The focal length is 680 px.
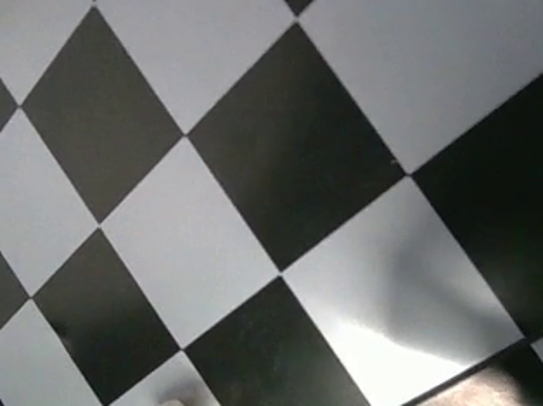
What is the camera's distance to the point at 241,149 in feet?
0.404

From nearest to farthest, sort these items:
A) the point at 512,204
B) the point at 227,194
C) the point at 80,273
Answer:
the point at 512,204
the point at 227,194
the point at 80,273

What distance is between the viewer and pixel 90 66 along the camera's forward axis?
13.8 cm

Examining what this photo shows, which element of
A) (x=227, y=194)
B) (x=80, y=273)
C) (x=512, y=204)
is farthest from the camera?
(x=80, y=273)

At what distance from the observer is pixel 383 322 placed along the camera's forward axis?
115 millimetres

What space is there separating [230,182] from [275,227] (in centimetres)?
1.2

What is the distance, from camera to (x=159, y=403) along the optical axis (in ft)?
0.484

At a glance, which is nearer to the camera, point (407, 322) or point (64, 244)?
point (407, 322)

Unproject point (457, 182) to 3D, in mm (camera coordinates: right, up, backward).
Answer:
(29, 3, -103)

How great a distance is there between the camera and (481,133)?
100mm

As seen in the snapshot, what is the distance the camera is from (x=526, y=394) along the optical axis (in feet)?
0.340

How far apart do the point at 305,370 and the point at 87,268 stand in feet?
0.182

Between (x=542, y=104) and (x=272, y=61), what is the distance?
4.5 cm

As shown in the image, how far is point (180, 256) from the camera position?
0.136 metres

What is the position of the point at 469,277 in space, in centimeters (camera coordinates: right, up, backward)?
(3.2, -1.2, -10.5)

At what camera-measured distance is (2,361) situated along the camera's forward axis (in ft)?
0.571

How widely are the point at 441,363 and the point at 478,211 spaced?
0.027m

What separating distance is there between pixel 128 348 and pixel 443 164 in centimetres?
8.2

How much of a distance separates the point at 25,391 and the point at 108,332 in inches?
1.49

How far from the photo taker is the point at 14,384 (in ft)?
0.569

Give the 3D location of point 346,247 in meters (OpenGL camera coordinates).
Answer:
(0.013, -0.008, -0.116)

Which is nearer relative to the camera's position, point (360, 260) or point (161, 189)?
point (360, 260)

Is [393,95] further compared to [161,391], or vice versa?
[161,391]
